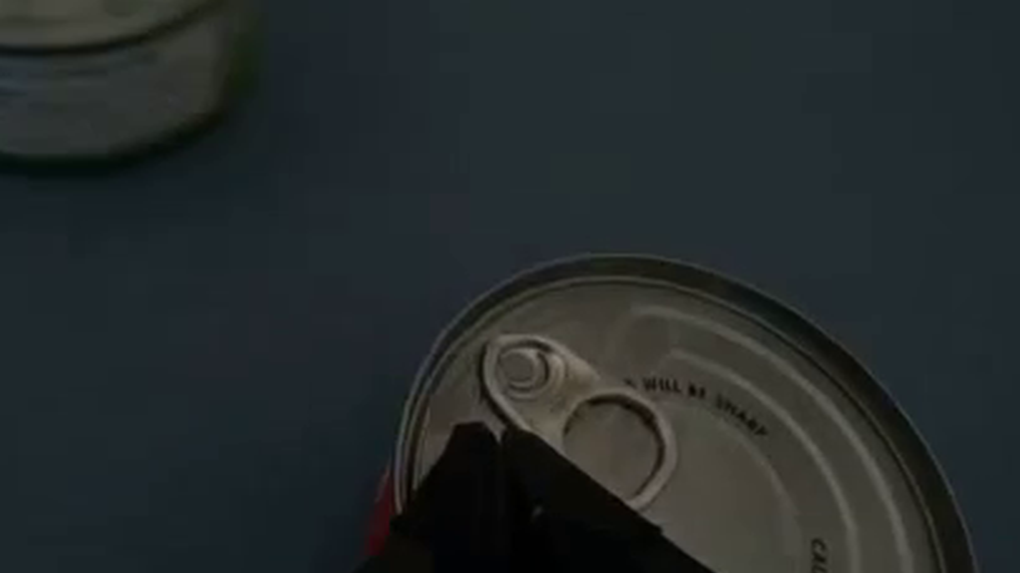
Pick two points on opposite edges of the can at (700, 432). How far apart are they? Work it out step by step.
Actual span ≈ 8.2 cm
Endpoints: (432, 354), (955, 507)
Apparent span = √((955 − 432)² + (507 − 354)²) = 545 px
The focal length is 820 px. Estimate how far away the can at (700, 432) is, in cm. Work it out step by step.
Depth = focal length × actual span / apparent span = 820 × 8.2 / 545 = 12.3 cm
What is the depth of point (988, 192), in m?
0.226
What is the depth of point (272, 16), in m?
0.205
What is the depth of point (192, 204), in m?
0.167
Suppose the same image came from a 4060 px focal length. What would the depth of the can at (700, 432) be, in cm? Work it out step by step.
Depth = focal length × actual span / apparent span = 4060 × 8.2 / 545 = 61.1 cm
